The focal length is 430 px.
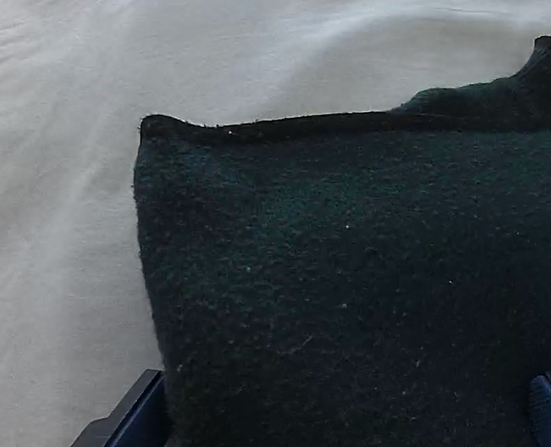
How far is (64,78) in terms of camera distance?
0.243 meters

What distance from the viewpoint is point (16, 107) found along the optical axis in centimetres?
22.7

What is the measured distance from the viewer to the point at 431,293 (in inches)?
4.88

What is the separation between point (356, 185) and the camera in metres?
0.150

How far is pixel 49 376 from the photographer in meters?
0.136

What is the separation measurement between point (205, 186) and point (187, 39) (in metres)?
0.149

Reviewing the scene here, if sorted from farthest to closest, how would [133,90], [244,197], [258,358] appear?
[133,90], [244,197], [258,358]

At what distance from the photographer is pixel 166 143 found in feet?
0.546

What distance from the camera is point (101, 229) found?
0.173 m

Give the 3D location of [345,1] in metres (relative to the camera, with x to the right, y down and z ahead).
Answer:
(0.043, -0.158, 0.272)

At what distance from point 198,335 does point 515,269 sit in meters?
0.103

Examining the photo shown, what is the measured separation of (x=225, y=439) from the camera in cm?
10.4

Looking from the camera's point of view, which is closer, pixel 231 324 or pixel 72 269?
pixel 231 324

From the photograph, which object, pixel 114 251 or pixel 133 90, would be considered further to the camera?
pixel 133 90

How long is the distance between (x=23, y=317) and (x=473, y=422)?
0.549ft

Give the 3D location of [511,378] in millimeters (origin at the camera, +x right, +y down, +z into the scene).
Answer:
(70, 47, 109)

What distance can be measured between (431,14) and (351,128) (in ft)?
0.508
